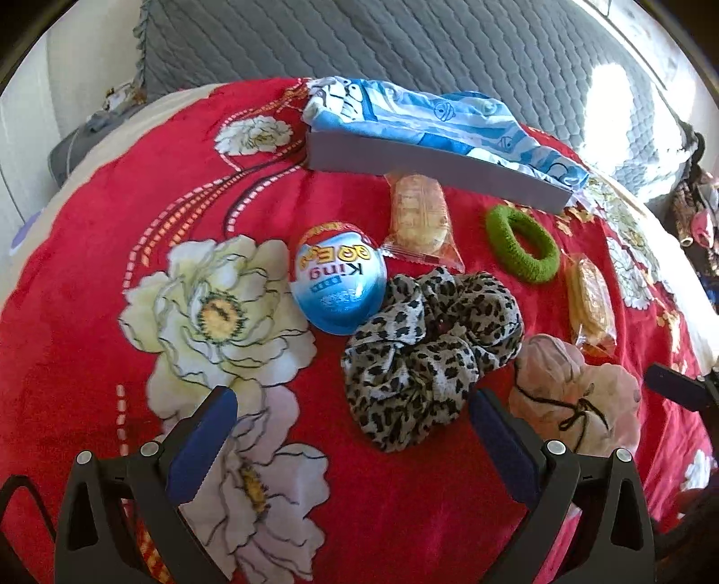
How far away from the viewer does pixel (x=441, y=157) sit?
about 225 millimetres
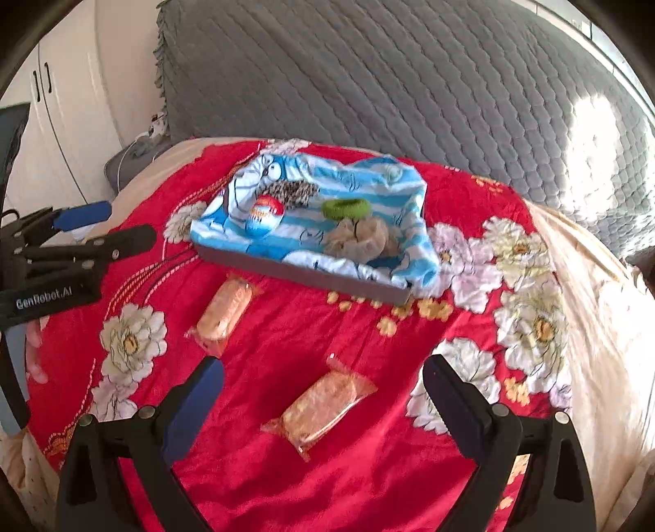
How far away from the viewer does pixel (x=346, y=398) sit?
about 202 millimetres
